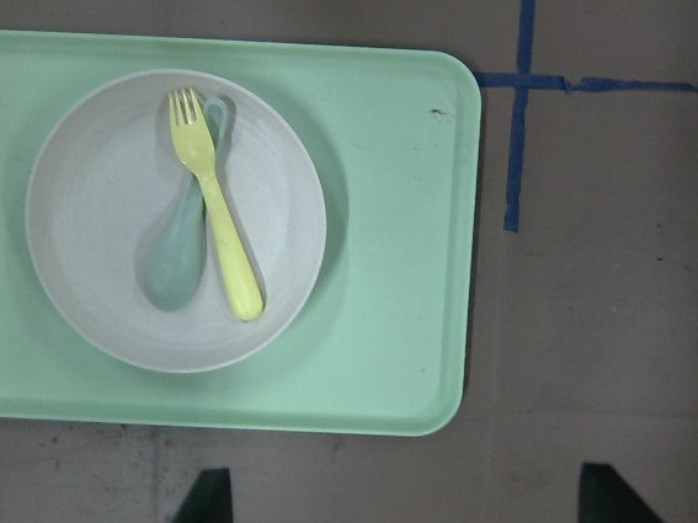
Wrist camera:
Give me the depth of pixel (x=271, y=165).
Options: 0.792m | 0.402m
0.402m
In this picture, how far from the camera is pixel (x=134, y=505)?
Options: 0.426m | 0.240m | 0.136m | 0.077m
0.426m
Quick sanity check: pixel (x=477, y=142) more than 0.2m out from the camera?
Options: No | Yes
Yes
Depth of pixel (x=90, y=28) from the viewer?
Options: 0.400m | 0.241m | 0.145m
0.400m
